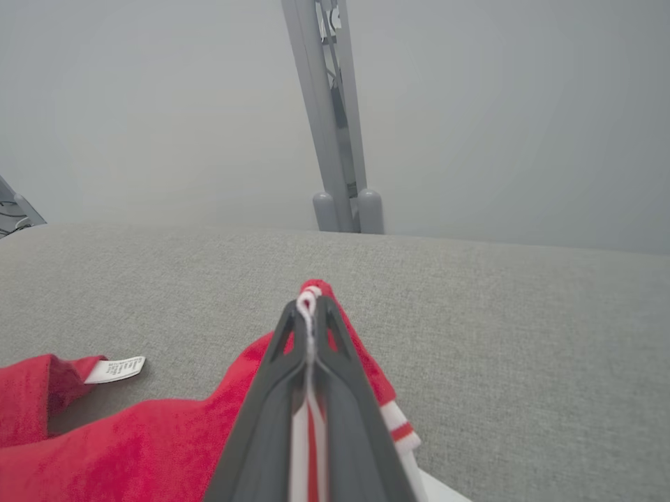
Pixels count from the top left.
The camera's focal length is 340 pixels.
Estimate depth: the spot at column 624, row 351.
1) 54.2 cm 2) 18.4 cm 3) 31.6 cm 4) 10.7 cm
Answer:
2
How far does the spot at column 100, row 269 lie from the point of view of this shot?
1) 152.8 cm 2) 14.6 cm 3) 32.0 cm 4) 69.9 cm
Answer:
3
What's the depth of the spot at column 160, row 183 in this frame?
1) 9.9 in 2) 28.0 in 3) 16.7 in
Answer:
2
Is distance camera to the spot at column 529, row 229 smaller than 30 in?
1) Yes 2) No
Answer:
1
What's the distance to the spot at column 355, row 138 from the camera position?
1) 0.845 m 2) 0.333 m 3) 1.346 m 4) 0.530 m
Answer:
4
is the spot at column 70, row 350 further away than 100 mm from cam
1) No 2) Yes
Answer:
2
